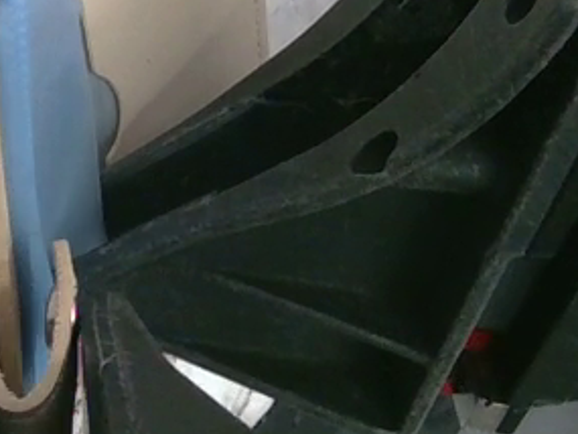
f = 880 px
- farther one between the spot at 483,224 and the spot at 84,339: spot at 483,224
- lens-to-spot at 193,329 distance (millimetres): 184
- the spot at 291,78 to the spot at 110,347 depth separation (millimetres): 76
